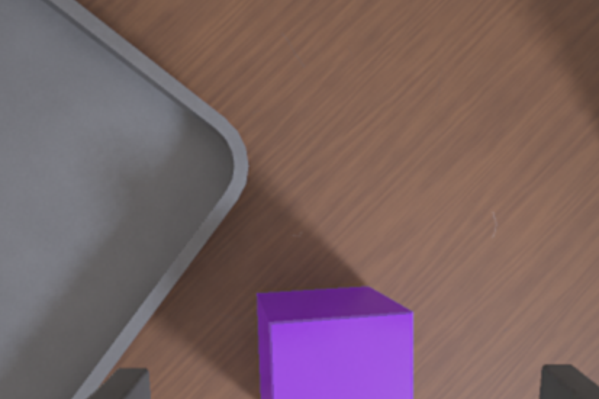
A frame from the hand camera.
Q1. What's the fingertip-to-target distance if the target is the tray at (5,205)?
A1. Roughly 15.7 centimetres.

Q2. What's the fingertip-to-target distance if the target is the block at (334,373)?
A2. Roughly 4.1 centimetres.

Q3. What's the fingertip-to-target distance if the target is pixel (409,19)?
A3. Roughly 17.4 centimetres.

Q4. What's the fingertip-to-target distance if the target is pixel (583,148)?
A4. Roughly 19.7 centimetres.

